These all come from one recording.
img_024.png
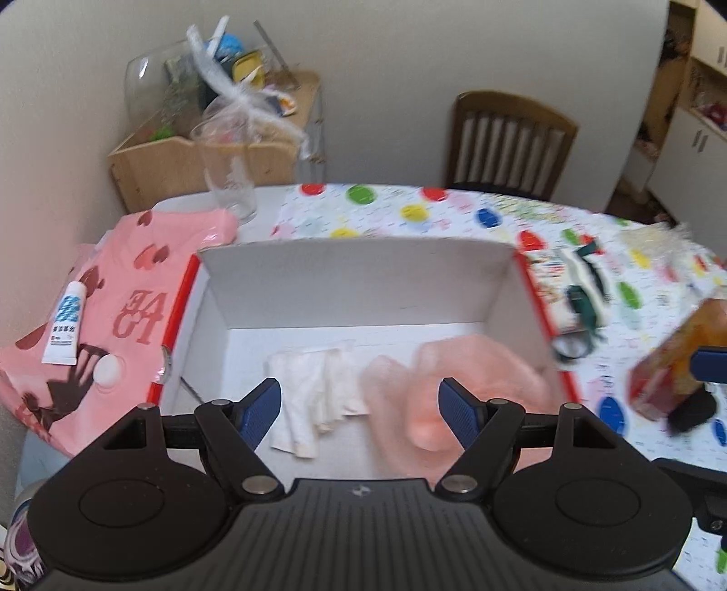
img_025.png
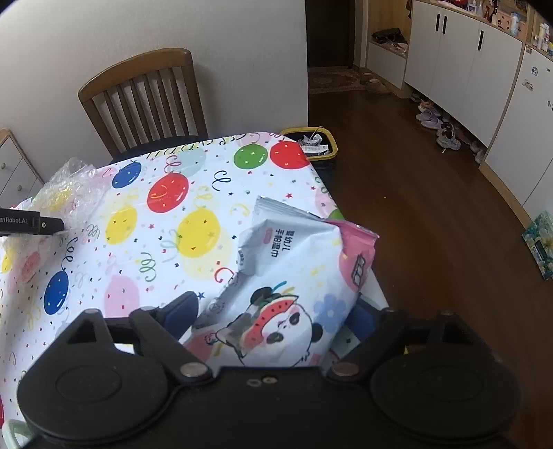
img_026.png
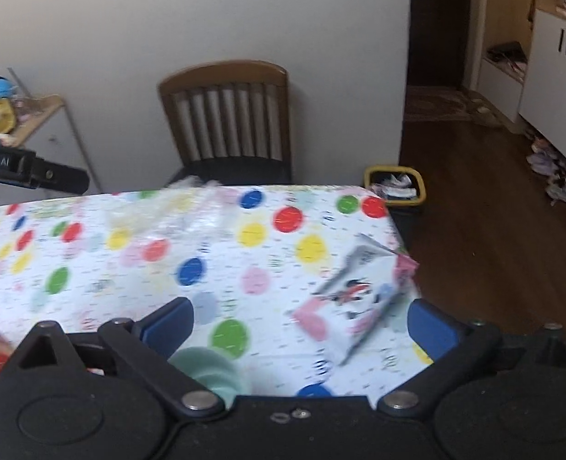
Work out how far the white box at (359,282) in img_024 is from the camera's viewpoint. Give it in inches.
11 inches

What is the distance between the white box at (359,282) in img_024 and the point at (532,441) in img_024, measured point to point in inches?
9 inches

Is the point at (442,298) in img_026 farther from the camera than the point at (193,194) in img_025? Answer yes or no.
Yes

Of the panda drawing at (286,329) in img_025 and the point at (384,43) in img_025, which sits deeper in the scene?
The point at (384,43) in img_025

